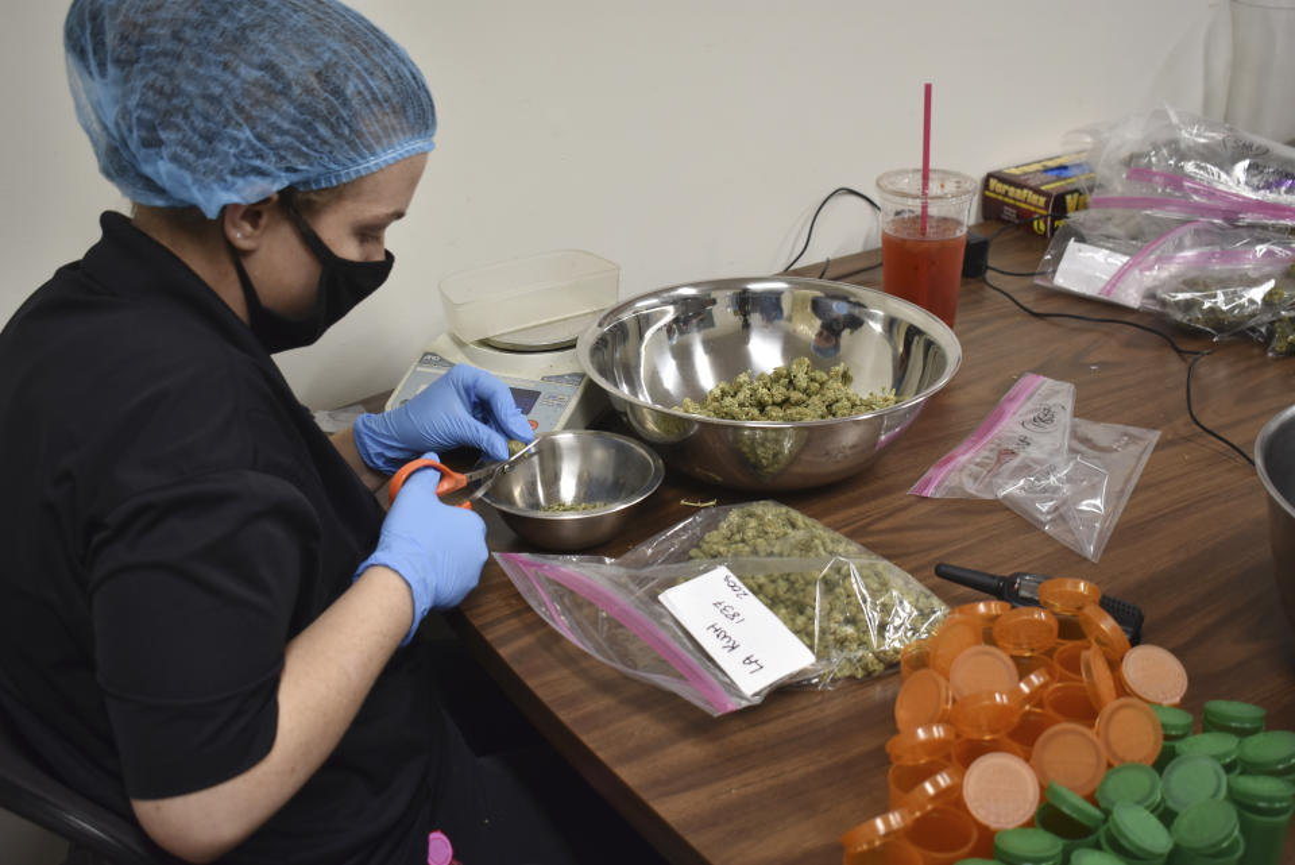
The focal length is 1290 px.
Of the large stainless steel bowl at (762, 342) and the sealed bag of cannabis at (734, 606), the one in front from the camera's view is the sealed bag of cannabis.
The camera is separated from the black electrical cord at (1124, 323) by 142.9cm.
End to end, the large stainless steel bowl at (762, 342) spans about 36.8cm.
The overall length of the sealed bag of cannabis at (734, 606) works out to 32.2cm.
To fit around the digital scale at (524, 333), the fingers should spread 17.4cm.
